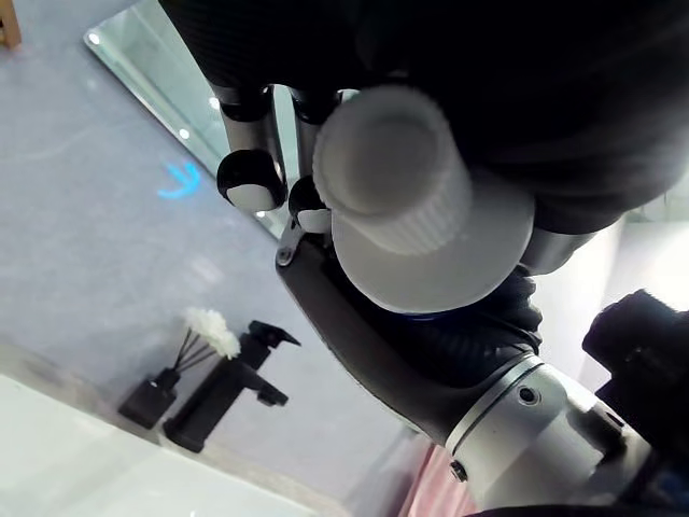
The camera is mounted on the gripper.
[request] Who's closer to the camera, point x=448, y=386 or point x=62, y=361?
[reply] point x=448, y=386
[request] Given point x=64, y=376 and the white ribbed cap seen at x=394, y=168, return the one closer to the camera.
[reply] white ribbed cap seen at x=394, y=168
[request] Work out whether point x=342, y=416 or point x=73, y=325 is the more distant one.
[reply] point x=342, y=416
[request] Less than 1000 millimetres from the camera: is that where point x=166, y=461 is?
[reply] Yes.
